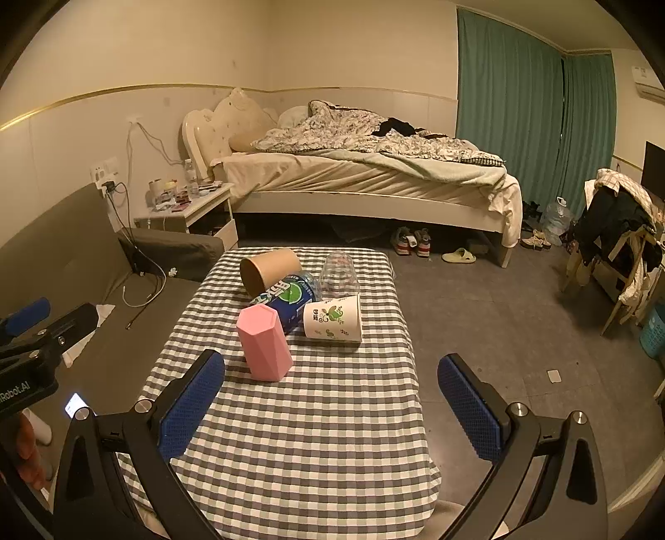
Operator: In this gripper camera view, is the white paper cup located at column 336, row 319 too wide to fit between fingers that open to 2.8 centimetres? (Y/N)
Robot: Y
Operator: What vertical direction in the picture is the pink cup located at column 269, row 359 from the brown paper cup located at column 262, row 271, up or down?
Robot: down
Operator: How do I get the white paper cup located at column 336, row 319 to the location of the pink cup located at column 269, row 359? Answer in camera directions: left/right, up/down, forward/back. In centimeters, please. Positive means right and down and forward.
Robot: [-8, +4, -5]
